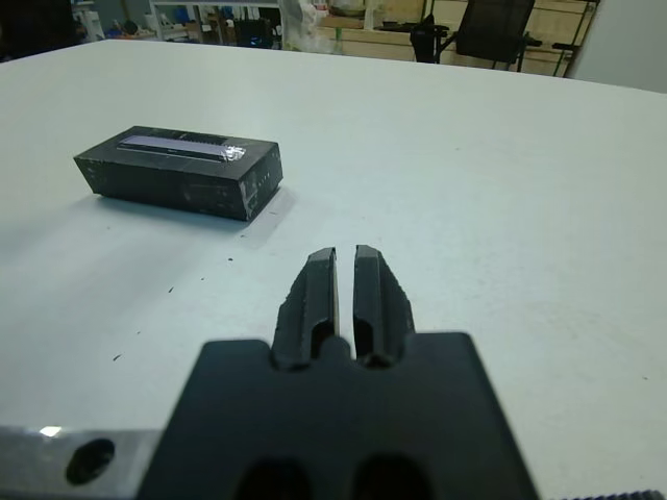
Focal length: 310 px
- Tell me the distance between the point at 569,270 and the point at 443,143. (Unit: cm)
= 17.8
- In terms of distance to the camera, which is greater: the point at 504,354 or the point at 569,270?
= point at 569,270
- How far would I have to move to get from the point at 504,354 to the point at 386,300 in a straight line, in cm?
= 7.6
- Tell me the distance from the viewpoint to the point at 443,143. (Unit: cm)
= 29.7
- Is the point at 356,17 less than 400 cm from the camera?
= yes
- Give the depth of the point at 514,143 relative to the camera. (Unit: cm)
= 30.2
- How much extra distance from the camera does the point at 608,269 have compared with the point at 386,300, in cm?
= 8.6
